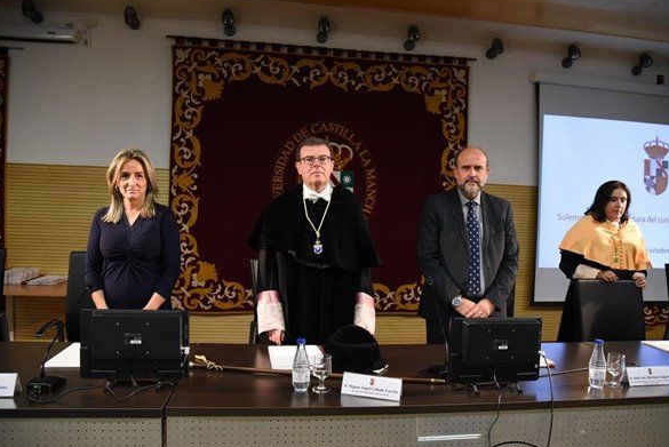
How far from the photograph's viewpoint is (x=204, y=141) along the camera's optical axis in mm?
3957

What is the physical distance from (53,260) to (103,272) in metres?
1.79

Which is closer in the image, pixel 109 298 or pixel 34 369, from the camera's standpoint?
pixel 34 369

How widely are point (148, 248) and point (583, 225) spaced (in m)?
2.55

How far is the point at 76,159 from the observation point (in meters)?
3.93

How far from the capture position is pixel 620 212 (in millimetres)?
3177

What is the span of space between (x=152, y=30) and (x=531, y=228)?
3.47m

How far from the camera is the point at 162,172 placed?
13.1 feet

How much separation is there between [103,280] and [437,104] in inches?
115

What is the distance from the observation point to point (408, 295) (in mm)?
4258

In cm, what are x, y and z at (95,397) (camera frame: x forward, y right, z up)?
(148, -68, -49)

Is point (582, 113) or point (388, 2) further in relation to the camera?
point (582, 113)

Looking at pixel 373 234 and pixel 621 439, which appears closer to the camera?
pixel 621 439

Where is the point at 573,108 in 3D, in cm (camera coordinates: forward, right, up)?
(447, 207, 100)

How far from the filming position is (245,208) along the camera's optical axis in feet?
13.2

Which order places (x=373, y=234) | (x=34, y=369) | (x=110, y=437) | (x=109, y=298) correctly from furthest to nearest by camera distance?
(x=373, y=234) > (x=109, y=298) > (x=34, y=369) > (x=110, y=437)

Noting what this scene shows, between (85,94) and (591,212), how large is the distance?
3671mm

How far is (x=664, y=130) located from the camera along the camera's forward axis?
4.70 m

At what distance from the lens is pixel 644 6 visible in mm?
3414

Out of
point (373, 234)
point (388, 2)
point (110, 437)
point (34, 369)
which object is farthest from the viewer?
point (373, 234)

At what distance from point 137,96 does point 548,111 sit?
3.36 metres

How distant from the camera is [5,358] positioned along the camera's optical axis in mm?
1872

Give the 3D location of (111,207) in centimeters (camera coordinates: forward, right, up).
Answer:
(242, -103, 7)
